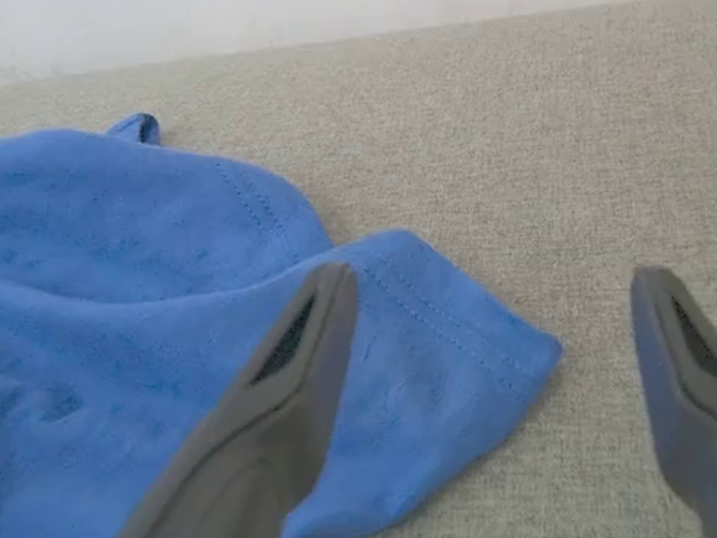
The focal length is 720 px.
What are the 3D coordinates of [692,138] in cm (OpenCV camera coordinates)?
(11.4, -4.4, 23.2)

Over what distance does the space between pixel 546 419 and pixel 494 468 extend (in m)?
0.017

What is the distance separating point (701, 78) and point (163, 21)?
394mm

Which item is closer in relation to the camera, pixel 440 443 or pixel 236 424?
pixel 236 424

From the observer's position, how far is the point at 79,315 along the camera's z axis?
22.7cm

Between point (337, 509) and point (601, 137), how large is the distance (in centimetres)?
15.3

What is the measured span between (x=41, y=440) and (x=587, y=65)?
9.09 inches

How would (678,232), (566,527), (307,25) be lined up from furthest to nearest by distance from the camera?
1. (307,25)
2. (678,232)
3. (566,527)

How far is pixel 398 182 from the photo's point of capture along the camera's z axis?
0.258m

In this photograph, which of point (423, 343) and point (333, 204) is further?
point (333, 204)

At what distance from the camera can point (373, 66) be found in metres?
0.337

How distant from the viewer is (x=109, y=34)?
547 millimetres

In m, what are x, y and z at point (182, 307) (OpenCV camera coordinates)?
(-0.047, 0.010, 0.212)

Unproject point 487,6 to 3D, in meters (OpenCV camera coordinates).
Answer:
(0.082, -0.171, 0.453)

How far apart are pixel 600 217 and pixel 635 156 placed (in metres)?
0.033

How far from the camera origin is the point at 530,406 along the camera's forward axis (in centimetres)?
17.7

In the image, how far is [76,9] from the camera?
537mm

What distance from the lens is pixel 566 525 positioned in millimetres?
162

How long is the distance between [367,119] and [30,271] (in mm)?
131

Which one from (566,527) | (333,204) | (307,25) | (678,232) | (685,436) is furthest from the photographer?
(307,25)

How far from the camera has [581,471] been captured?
0.168 metres

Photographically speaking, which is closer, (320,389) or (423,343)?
(320,389)

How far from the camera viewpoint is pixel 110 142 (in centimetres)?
26.4
